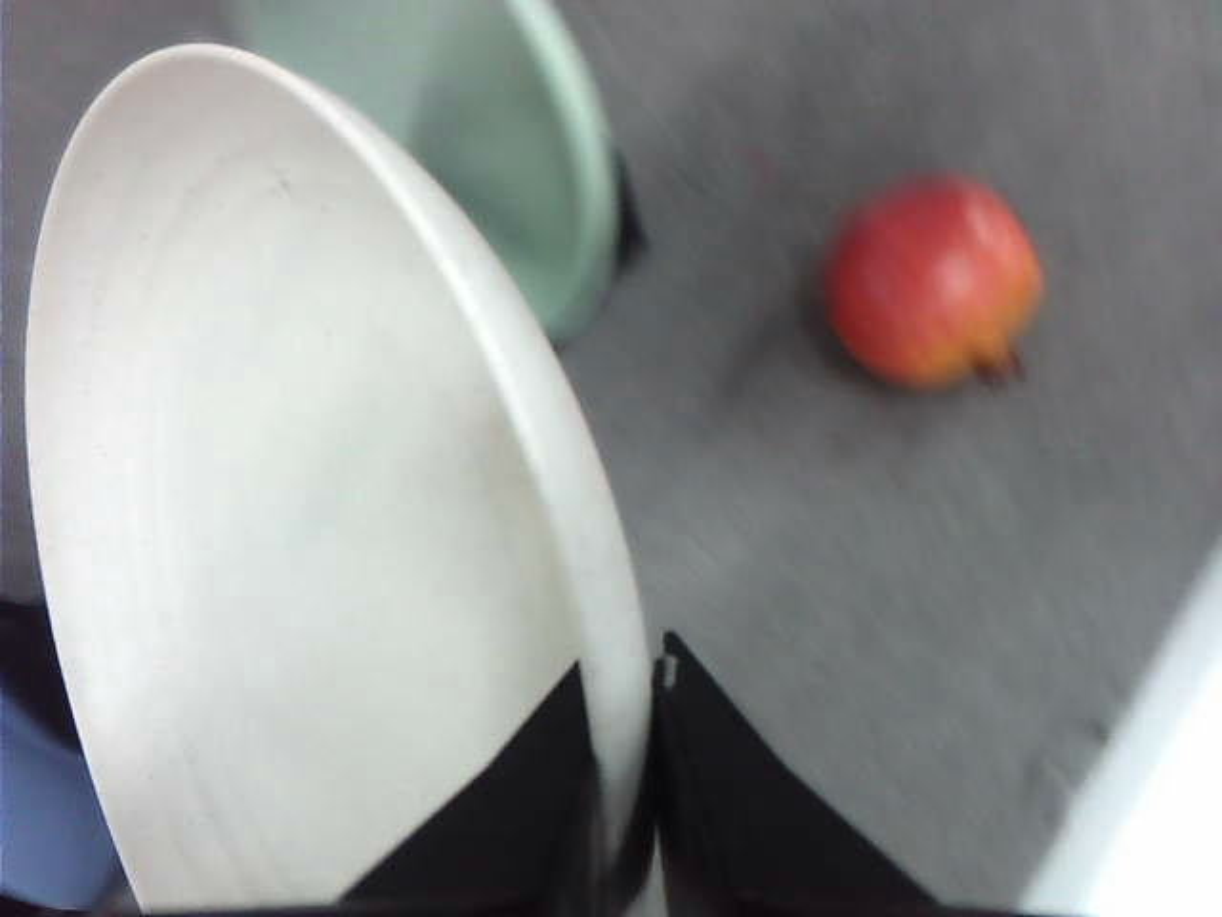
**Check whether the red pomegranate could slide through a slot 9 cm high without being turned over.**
Yes.

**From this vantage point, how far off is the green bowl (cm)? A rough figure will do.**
34 cm.

